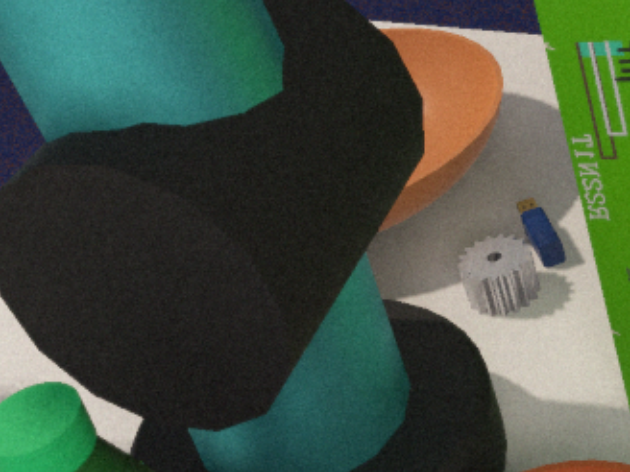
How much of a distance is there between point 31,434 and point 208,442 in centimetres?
11.2

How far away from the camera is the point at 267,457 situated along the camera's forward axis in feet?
1.605

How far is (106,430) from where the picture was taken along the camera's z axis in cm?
61.3

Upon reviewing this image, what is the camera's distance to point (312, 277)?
426mm

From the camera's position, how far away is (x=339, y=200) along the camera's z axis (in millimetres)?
442

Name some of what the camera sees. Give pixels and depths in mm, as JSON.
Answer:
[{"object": "plug", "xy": [540, 233], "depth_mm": 617}, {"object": "gear", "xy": [500, 275], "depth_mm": 589}]

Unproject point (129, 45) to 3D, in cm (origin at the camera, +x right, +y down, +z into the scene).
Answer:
(-5.3, -5.5, 40.6)

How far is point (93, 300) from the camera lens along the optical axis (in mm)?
444

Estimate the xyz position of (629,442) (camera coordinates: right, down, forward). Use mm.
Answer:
(114, 75, 520)

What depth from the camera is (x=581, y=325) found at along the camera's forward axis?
58.0 centimetres

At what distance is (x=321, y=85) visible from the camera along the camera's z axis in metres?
0.451

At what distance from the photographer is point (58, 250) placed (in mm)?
436
